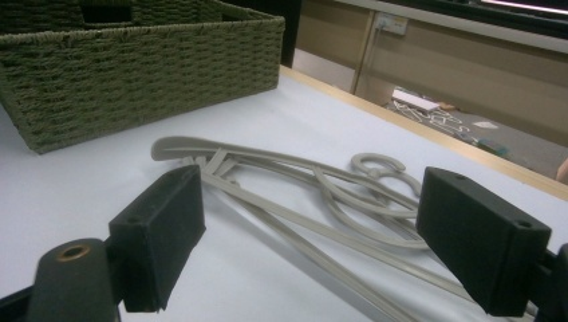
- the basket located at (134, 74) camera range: 0.348 meters
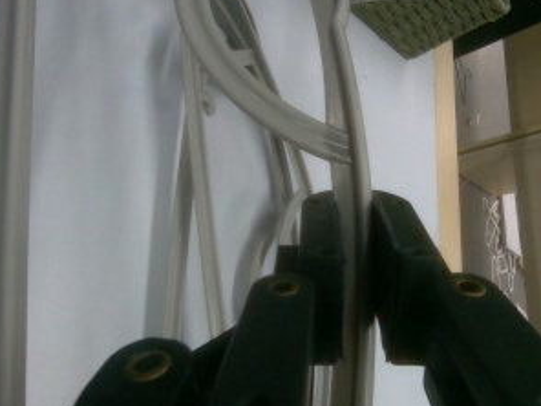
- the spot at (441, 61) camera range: 0.545 meters
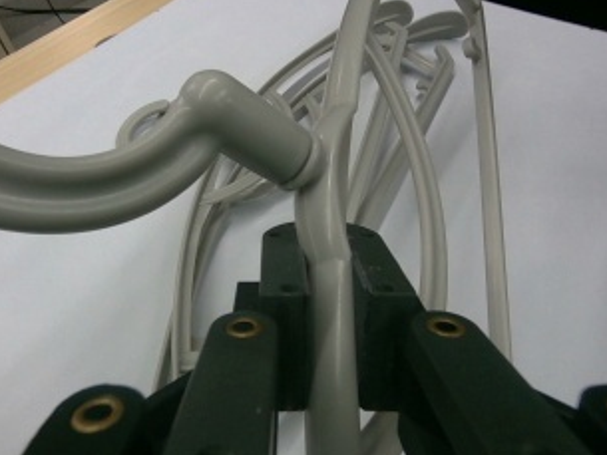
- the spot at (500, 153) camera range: 0.316 meters
